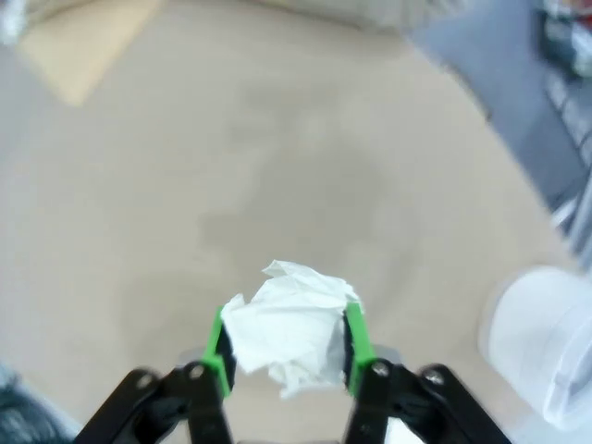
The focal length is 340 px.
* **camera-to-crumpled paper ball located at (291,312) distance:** 13 cm
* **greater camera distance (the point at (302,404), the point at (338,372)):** The point at (302,404)
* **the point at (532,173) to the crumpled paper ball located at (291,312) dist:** 154 cm
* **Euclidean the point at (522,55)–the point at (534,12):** 30 cm
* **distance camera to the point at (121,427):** 7 cm
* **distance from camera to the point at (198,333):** 31 cm
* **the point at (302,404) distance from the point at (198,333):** 14 cm
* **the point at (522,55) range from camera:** 112 cm
